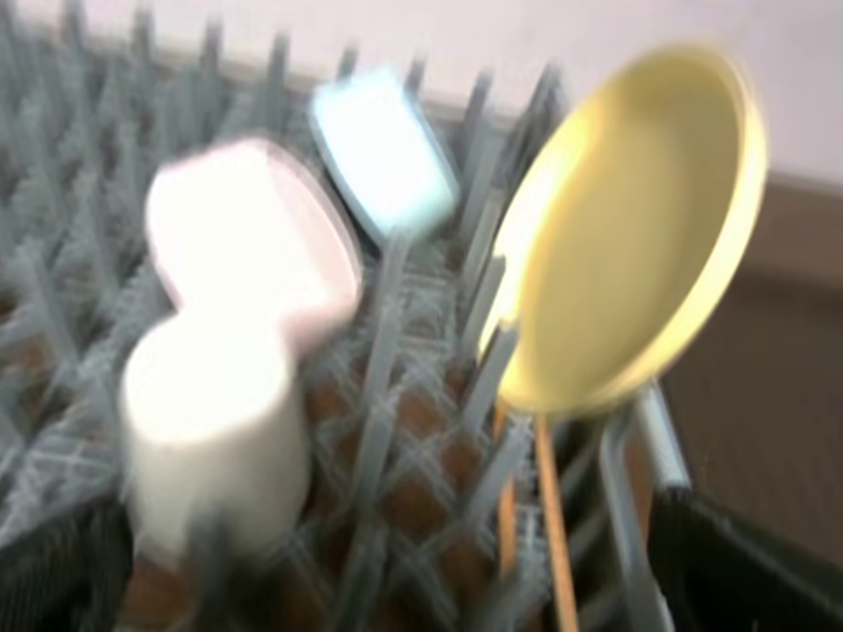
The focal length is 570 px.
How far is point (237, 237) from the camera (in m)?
0.235
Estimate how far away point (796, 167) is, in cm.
61.8
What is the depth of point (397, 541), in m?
0.261
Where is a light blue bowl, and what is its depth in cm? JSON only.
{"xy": [381, 148], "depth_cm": 32.0}
